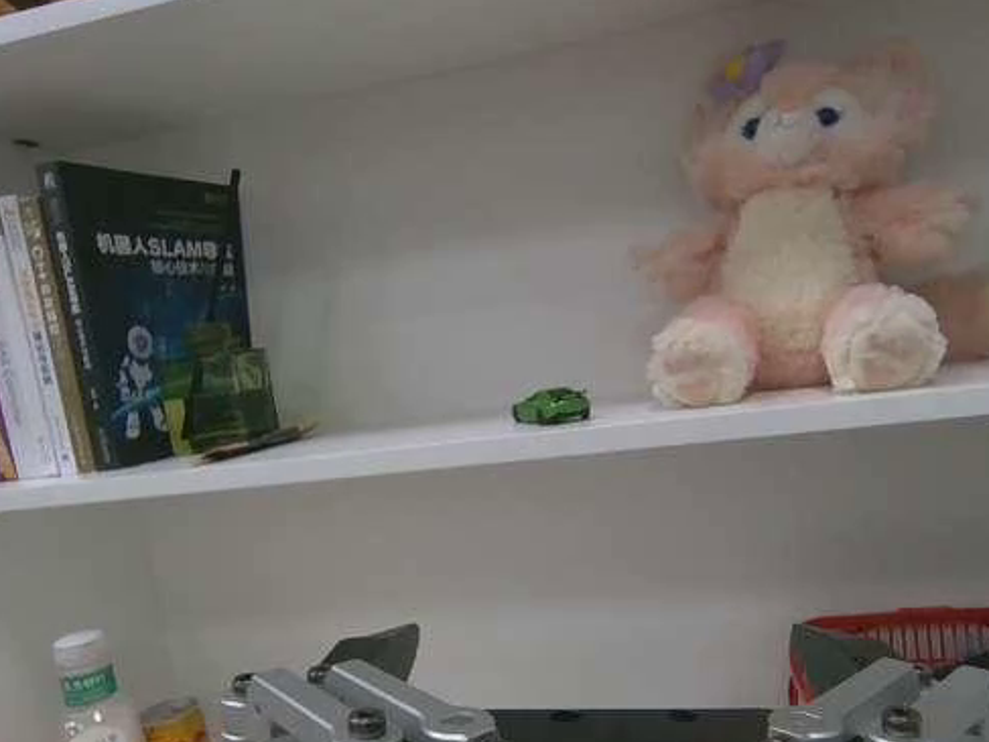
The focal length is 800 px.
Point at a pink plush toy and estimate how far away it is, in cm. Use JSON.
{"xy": [799, 149], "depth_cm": 59.1}
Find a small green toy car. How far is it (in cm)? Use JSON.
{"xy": [555, 405], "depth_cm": 57.4}
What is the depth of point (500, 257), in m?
0.77
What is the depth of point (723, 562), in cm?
77.8
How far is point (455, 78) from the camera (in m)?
0.75
